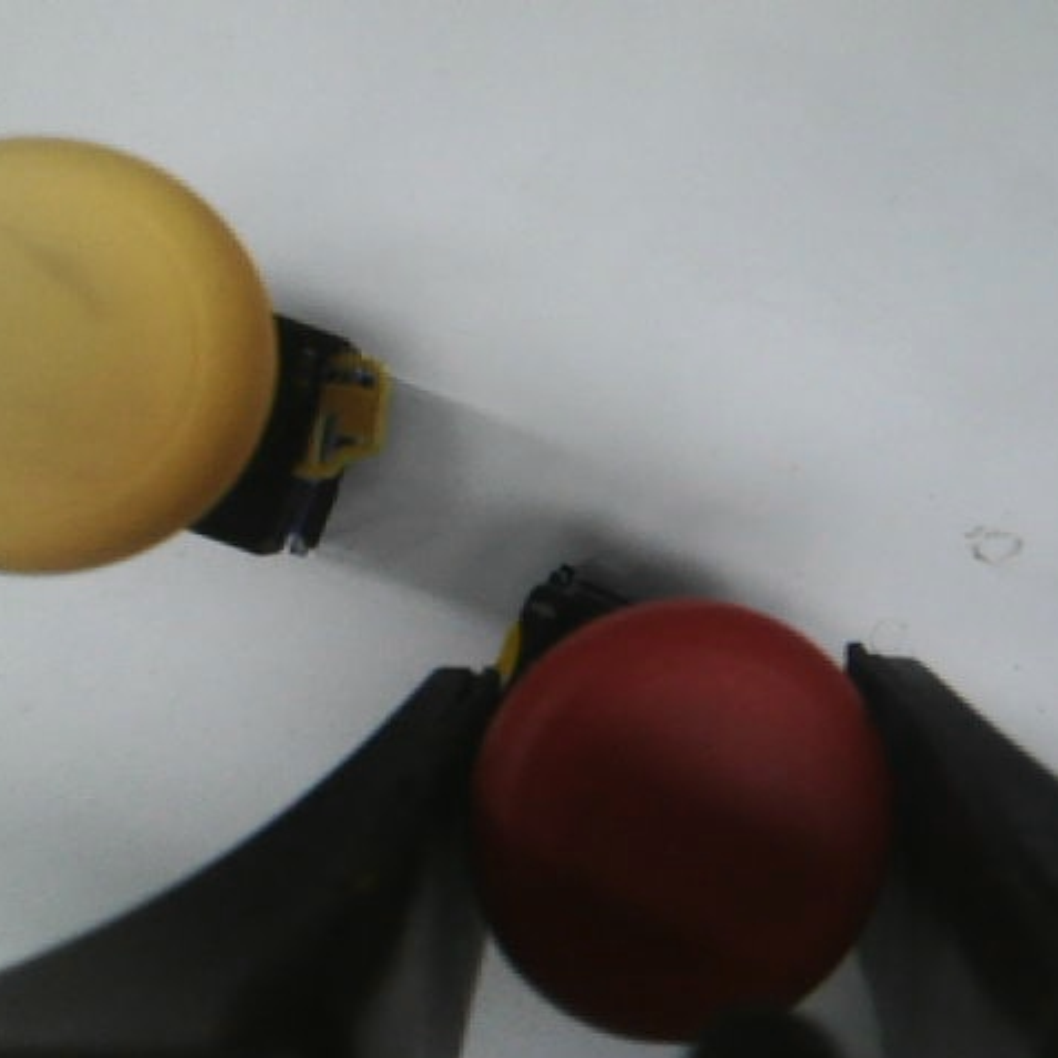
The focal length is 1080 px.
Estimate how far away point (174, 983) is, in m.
0.062
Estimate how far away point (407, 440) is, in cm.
17.0
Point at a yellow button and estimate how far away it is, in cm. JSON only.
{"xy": [114, 322], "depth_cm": 9.4}
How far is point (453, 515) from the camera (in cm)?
17.0
